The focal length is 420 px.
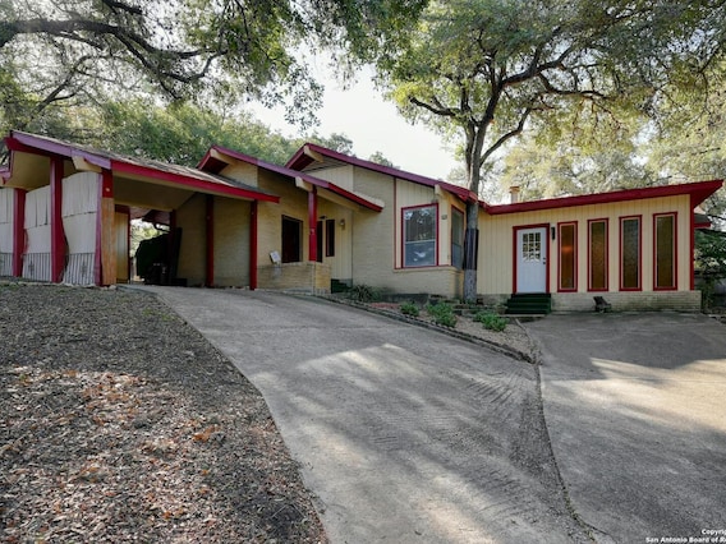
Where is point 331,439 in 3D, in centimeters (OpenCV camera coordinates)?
(-22, 117, 289)

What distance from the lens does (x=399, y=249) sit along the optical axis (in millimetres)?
11872

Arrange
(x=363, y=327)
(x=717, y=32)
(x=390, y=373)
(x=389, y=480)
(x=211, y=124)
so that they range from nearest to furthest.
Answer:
1. (x=389, y=480)
2. (x=390, y=373)
3. (x=363, y=327)
4. (x=717, y=32)
5. (x=211, y=124)

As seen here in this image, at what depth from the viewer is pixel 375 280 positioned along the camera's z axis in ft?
39.9

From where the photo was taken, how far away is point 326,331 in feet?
20.2

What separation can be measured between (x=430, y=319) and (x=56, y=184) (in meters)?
8.43

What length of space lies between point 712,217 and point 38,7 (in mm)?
25735

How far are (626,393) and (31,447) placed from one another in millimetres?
5211

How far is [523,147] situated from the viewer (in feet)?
75.6

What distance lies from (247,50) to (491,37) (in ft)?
21.8

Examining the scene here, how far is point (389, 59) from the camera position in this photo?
8.75m

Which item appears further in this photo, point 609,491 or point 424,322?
point 424,322

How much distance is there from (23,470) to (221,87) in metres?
12.2

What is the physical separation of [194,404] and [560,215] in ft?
37.9

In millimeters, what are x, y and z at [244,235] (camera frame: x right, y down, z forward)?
(-3331, -1024, 11537)

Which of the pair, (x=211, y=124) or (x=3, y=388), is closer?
(x=3, y=388)

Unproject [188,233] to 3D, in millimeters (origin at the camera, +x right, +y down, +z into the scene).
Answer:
(-5442, -1214, 12717)

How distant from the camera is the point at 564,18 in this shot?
1039 cm

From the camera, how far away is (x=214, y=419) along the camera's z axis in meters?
2.90

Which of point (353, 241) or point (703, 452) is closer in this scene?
point (703, 452)

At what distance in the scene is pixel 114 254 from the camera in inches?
318

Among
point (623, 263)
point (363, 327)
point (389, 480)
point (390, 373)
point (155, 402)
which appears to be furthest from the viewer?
point (623, 263)

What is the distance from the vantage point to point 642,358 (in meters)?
6.49
